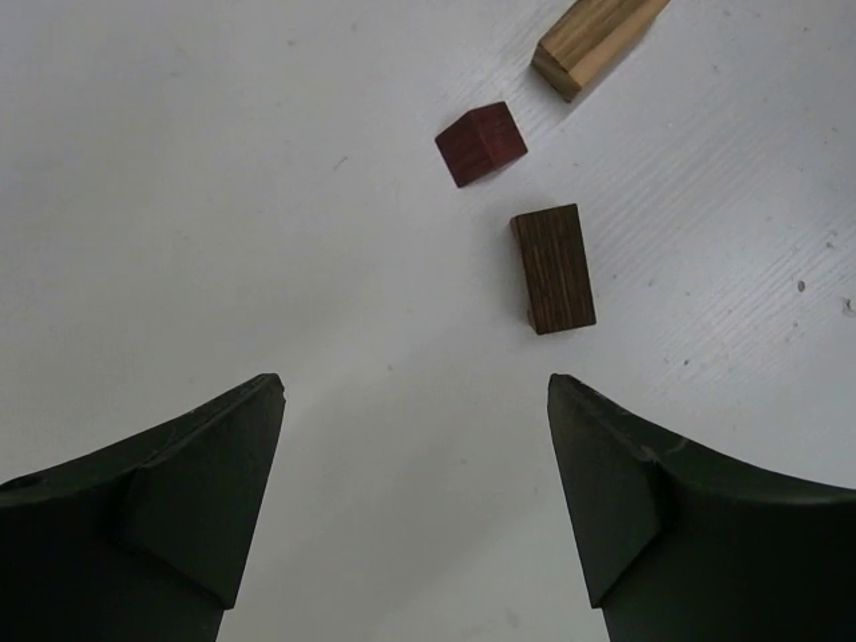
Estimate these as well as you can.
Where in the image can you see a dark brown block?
column 554, row 266

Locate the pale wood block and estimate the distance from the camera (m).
column 597, row 40, 0.235 meters

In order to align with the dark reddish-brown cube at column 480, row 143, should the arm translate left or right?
right

